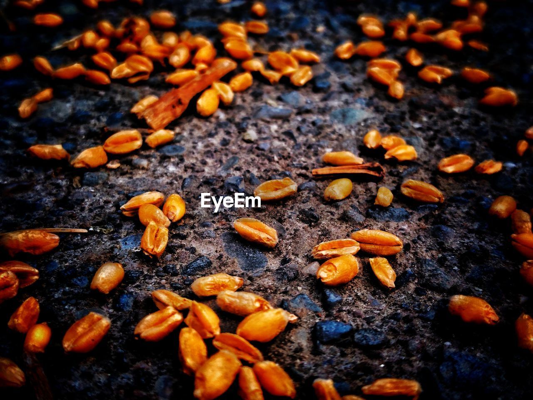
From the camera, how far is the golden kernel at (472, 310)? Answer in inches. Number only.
2.3
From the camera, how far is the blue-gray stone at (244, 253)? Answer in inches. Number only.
2.6
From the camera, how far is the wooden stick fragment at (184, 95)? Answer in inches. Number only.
3.4
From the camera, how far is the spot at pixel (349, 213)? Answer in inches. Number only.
2.8
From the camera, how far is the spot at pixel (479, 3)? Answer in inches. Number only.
4.4
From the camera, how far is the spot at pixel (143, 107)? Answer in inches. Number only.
3.3
